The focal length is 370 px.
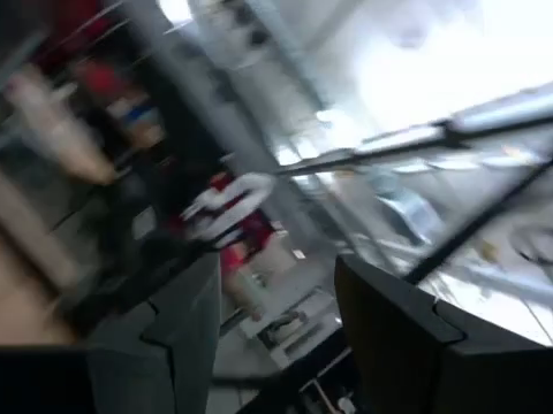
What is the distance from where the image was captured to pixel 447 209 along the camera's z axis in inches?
152.99

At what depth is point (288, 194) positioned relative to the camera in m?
4.867

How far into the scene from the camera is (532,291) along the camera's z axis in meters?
3.524

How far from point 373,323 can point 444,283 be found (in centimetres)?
509.4

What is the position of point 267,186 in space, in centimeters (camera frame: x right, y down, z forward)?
(-6.6, -14.1, 262.3)

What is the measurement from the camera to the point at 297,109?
4295mm

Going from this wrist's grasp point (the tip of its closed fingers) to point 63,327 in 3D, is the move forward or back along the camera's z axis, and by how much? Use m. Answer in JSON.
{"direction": "forward", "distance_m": 0.538}

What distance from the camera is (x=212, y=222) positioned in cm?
257.4

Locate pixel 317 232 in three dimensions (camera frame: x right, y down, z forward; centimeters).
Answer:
(53.4, 34.6, 504.5)

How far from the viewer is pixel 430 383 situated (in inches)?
2.56

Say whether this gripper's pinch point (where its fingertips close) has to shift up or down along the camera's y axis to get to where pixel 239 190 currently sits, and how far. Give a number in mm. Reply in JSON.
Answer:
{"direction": "up", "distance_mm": 137}

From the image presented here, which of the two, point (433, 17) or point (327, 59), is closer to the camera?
point (433, 17)

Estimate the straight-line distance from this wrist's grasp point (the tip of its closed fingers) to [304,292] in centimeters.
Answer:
492.1

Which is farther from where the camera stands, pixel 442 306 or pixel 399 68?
pixel 399 68

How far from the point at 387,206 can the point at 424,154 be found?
142.6 centimetres

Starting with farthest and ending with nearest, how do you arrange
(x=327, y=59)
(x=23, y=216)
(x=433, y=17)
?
1. (x=327, y=59)
2. (x=433, y=17)
3. (x=23, y=216)

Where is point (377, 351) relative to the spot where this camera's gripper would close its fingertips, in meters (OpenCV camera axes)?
(0.021, 0.012, -0.026)

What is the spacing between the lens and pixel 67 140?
2017 millimetres

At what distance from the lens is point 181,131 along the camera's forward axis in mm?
4155

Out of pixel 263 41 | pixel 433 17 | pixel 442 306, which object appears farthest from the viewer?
pixel 263 41

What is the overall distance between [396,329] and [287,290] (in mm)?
4865

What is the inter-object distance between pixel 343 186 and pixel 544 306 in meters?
2.318

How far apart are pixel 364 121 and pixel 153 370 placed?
390.6cm

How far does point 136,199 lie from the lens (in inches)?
32.99

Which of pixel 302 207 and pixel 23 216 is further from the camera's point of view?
pixel 302 207

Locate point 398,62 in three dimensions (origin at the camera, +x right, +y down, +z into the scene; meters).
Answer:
(0.937, -1.124, 2.981)

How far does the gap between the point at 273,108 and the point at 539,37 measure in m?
2.735
